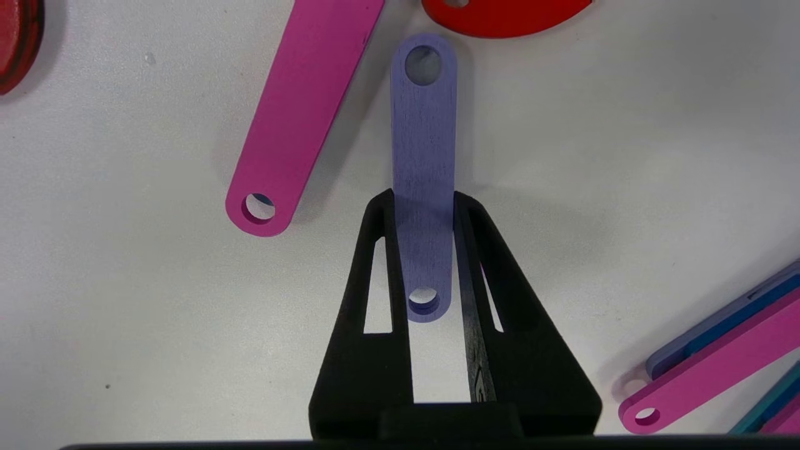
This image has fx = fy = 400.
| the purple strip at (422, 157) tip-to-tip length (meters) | 0.085 |
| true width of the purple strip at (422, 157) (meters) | 0.017 |
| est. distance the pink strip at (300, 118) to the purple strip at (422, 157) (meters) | 0.035 |
